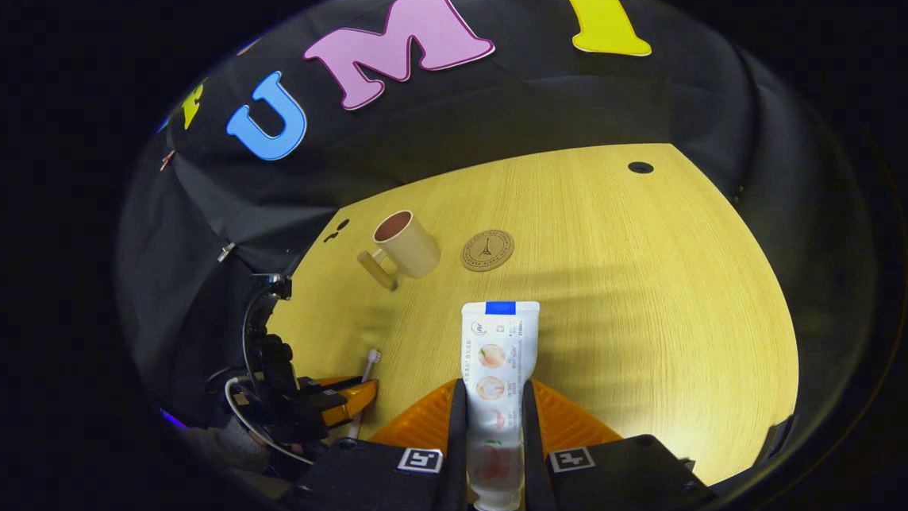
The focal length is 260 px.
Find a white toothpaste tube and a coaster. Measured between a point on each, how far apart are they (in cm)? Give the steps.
White toothpaste tube: at (494, 363), depth ≈ 12.4 cm
Coaster: at (488, 249), depth ≈ 40.9 cm
Gap in the image plane ≈ 9.9 cm
Depth gap = 40.9 − 12.4 = 28.5 cm
Total distance = √(gap in the image plane² + depth gap²) = √(9.9² + 28.5²) = 30.2 cm
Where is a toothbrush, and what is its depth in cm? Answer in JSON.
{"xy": [364, 372], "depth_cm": 33.1}
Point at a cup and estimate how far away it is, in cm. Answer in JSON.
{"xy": [405, 244], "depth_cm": 37.8}
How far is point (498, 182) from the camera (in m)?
0.543
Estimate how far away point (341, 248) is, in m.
0.637
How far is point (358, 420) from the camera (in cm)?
27.2
